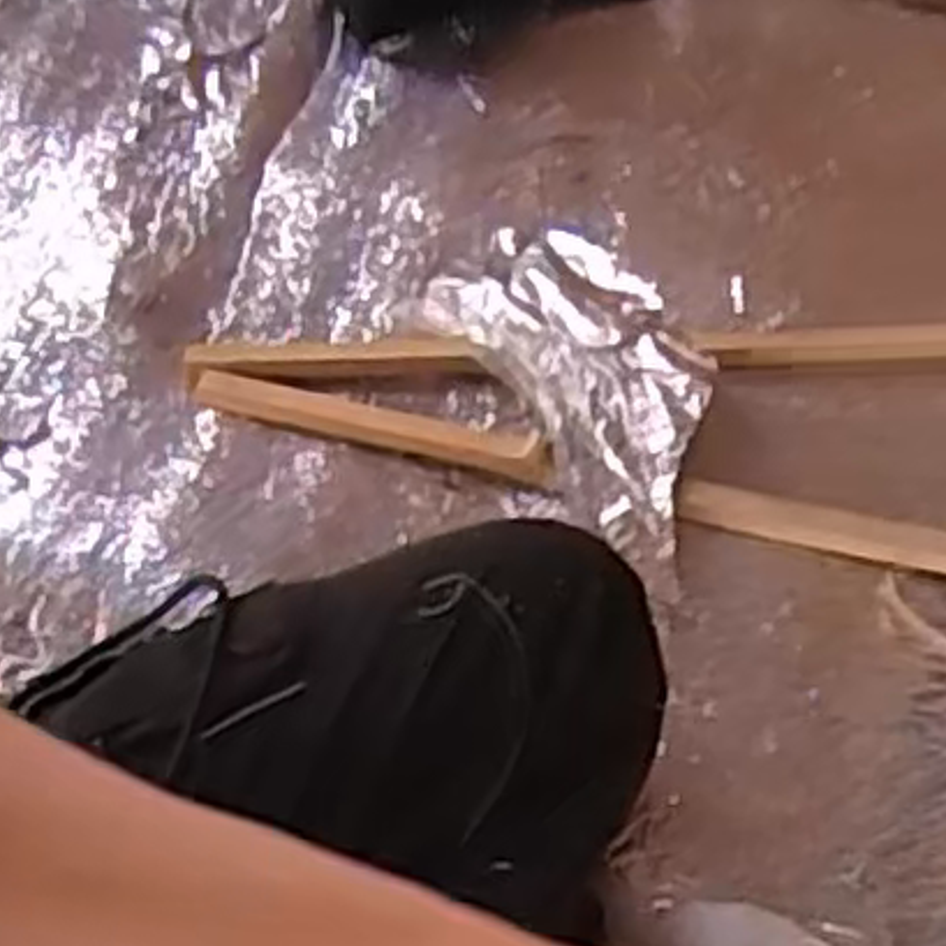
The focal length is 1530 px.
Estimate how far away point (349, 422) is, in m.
0.821
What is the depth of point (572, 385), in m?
0.796
